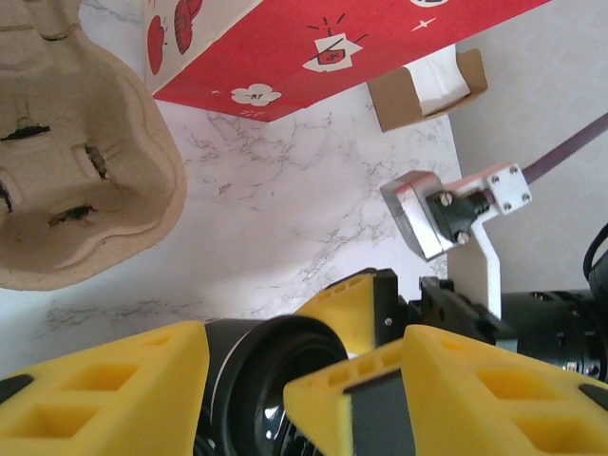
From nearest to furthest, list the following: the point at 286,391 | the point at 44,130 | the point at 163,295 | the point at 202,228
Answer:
the point at 286,391, the point at 44,130, the point at 163,295, the point at 202,228

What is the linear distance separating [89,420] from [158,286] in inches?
8.62

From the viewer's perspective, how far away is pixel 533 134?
0.56 m

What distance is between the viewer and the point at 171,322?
0.874 feet

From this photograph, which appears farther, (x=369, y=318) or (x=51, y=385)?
(x=369, y=318)

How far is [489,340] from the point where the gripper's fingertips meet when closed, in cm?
10.0

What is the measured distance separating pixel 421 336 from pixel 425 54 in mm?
195

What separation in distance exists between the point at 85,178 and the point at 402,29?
0.618 ft

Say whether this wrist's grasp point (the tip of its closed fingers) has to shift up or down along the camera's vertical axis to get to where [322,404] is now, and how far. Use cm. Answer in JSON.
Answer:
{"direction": "down", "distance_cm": 4.0}

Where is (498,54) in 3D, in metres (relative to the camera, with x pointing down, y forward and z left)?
(-0.260, 0.557, -0.296)

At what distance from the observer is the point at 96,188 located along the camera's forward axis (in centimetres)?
20.5

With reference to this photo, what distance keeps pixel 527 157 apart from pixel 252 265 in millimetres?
485

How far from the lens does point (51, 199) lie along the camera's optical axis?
19.1cm

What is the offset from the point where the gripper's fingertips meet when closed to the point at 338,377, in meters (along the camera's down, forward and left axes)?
(0.035, 0.062, -0.014)

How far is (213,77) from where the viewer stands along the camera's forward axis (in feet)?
0.78

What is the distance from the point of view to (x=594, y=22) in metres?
0.48

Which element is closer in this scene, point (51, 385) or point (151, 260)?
point (51, 385)

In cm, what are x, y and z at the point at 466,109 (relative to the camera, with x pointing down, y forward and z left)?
(-19.1, 60.6, -26.9)

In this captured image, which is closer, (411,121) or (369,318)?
(369,318)

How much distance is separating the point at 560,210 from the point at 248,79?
1.764 feet

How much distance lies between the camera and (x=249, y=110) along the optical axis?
294 millimetres

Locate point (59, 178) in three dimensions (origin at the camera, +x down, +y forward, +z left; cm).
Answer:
(-2.5, 19.4, 12.8)

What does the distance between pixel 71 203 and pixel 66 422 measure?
0.17m

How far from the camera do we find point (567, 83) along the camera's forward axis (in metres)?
0.51

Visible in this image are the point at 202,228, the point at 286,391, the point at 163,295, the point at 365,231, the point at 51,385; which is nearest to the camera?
the point at 51,385

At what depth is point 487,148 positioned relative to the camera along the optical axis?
0.60 m

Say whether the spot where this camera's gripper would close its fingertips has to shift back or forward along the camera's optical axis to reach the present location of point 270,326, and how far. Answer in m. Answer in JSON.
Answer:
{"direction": "forward", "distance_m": 0.100}
